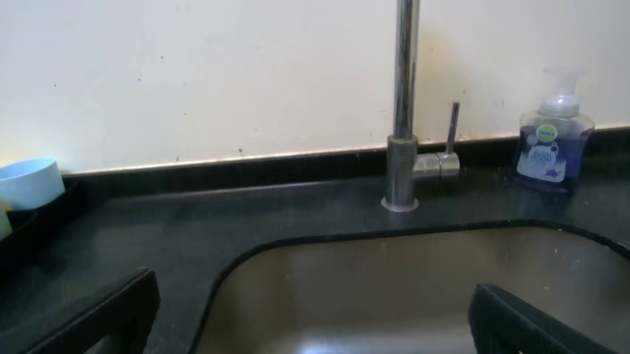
The remaining forward travel before the fingers are even with the soap bottle at [554, 141] is 0.31 metres.
The along-axis distance from the fingertips to the tap at [403, 108] works out to 0.29 metres.
Measured left/right from the fingertips, the soap bottle at [554, 141] sits 0.29 metres right.
